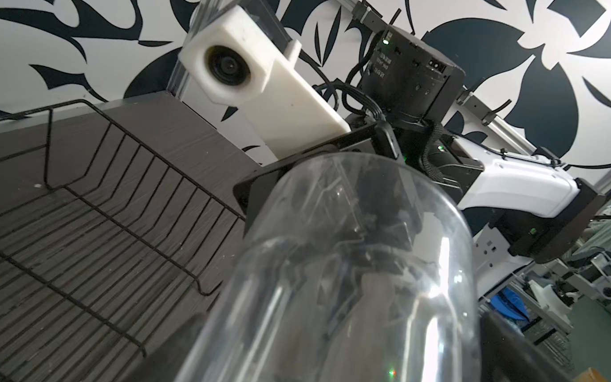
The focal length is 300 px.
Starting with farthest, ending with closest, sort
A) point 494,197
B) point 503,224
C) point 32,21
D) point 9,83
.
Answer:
point 9,83 → point 32,21 → point 503,224 → point 494,197

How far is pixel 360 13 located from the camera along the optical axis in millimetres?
633

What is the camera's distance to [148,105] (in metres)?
0.764

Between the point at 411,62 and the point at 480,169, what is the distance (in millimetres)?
159

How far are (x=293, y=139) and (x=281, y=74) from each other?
1.47 inches

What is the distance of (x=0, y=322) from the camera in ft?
1.193

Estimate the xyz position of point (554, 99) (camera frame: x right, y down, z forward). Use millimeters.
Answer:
(552, -189, 583)

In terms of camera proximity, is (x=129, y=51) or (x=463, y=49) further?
(x=129, y=51)

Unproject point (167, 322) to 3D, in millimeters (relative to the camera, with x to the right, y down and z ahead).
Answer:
(-186, 166, 451)

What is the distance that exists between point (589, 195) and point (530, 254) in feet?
0.330

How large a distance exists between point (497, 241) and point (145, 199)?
0.590 meters

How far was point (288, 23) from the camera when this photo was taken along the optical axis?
717mm

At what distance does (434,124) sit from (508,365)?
0.187 meters

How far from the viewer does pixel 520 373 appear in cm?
6.4

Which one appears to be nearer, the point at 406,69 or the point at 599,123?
the point at 406,69

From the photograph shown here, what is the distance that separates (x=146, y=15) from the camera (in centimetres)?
64.5

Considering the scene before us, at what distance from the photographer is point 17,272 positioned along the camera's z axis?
1.320 feet

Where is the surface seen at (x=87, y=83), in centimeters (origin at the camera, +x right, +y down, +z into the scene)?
(-43.7, -20.8, 64.3)

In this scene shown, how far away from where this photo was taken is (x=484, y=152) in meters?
0.321

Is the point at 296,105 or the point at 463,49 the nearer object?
the point at 296,105

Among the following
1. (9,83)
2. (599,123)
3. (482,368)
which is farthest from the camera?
(599,123)

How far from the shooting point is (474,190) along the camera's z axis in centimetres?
30.8

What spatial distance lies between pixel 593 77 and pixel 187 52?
0.795m
